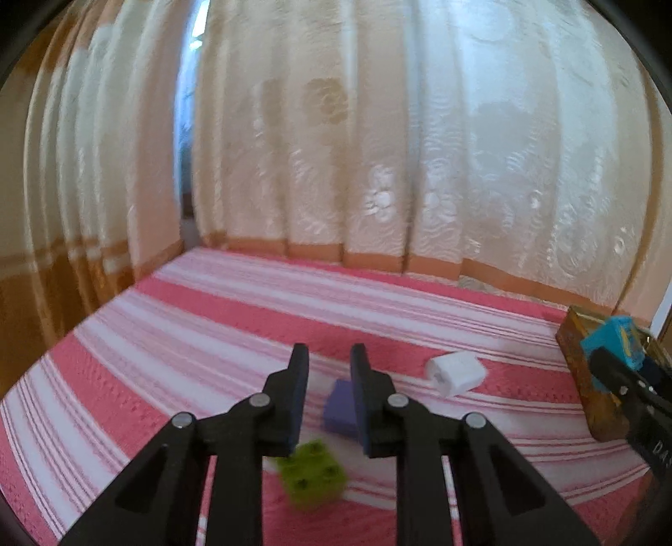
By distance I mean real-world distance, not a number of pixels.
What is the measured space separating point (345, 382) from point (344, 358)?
0.05 meters

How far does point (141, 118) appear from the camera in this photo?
0.24m

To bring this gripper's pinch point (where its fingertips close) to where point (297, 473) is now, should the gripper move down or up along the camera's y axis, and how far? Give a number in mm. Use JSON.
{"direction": "down", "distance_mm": 54}

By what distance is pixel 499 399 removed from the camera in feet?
0.60

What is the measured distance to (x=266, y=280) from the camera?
0.36 metres

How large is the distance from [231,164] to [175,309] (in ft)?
0.81

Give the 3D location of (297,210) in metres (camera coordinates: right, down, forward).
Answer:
(-0.049, -0.120, 0.385)

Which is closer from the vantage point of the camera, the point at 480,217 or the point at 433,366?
the point at 433,366

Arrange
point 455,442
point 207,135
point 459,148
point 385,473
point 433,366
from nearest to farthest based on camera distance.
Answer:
point 455,442, point 385,473, point 433,366, point 459,148, point 207,135

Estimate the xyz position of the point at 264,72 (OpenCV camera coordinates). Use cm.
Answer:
(-9.5, -32.0, 27.3)

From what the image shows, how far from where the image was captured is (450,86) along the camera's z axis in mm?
222

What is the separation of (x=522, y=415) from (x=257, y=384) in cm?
24.2

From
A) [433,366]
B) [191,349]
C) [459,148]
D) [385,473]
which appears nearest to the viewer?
[385,473]

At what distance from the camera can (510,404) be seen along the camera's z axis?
0.576 feet

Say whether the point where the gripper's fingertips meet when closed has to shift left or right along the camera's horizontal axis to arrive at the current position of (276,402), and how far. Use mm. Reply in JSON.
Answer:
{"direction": "left", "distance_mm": 17}

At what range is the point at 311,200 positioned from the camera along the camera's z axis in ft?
1.22

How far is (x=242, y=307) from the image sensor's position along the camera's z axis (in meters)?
0.30

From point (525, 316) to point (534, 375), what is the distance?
5.37 inches

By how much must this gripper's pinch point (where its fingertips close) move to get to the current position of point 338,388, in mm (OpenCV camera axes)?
(7, 40, 48)

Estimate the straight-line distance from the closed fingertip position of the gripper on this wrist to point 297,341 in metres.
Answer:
0.13

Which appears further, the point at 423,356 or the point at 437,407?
the point at 423,356

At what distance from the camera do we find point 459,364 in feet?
0.65

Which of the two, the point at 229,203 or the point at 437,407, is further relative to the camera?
the point at 229,203

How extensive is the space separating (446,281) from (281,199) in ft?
0.95

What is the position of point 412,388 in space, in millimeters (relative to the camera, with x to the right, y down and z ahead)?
(72, 87, 201)

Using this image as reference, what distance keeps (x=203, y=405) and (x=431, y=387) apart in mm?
193

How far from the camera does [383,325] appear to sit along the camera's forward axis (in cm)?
28.2
